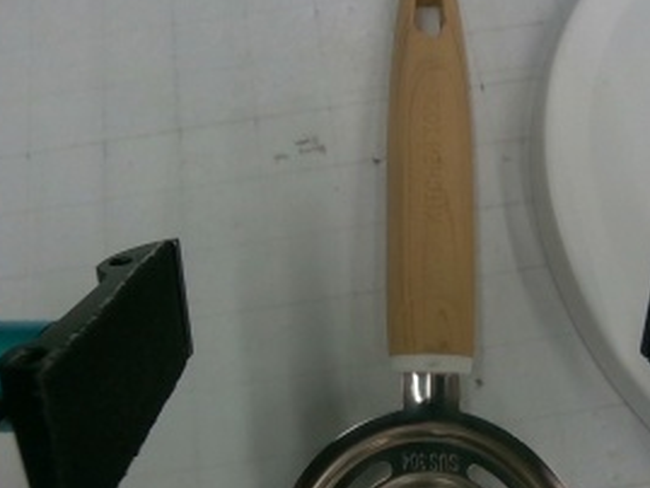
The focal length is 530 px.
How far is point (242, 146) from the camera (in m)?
0.160
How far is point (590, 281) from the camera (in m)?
0.133
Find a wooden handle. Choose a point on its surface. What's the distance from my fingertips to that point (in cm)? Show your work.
Where the fingertips would meet: at (401, 271), depth ≈ 11.2 cm
Wooden handle: at (428, 102), depth ≈ 14.0 cm
Forward = object depth - fingertip depth = 14.0 - 11.2 = 2.8 cm
Right of the fingertips ≈ 1.0 cm
Down from the fingertips ≈ -4.3 cm
Total distance = √(forward² + right² + down²) = √(2.8² + 1.0² + (-4.3)²) = 5.2 cm
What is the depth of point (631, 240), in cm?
13.3
